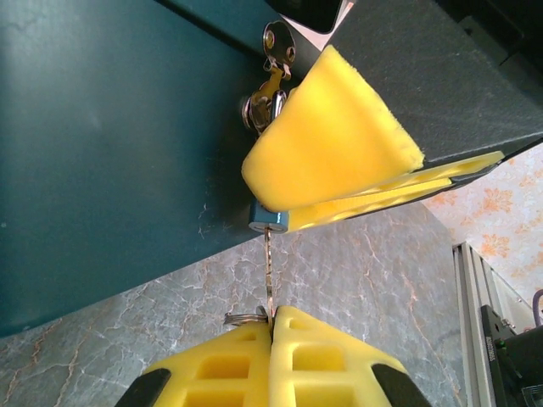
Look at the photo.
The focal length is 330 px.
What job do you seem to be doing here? I seem to be using a key on a small lock fastened to a metal latch.
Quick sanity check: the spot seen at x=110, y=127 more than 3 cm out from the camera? Yes.
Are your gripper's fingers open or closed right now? Closed, pinching something thin.
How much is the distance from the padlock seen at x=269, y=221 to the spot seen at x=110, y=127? 4.5 cm.
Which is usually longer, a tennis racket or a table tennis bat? A tennis racket is usually longer than a table tennis bat.
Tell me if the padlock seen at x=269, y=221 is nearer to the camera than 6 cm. No.
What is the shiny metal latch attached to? The metal latch is on the dark teal surface.
